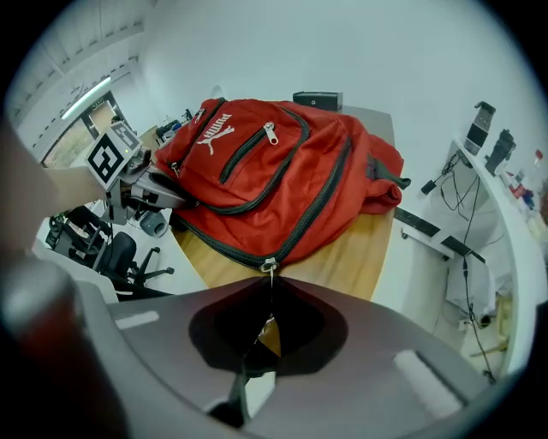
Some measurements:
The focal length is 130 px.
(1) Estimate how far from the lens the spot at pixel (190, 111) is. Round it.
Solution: That's 1.46 m.
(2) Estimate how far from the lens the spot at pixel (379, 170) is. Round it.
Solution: That's 0.14 m.
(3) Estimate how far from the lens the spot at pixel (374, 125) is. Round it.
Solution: That's 0.33 m.
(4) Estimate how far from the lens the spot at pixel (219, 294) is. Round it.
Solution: That's 0.06 m.
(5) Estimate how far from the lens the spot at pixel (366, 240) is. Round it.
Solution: That's 0.14 m.
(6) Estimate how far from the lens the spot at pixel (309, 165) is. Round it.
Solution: That's 0.18 m.
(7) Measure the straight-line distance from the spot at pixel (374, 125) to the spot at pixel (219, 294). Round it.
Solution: I'd say 0.60 m.
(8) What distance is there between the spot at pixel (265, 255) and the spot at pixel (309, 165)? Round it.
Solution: Around 0.14 m.
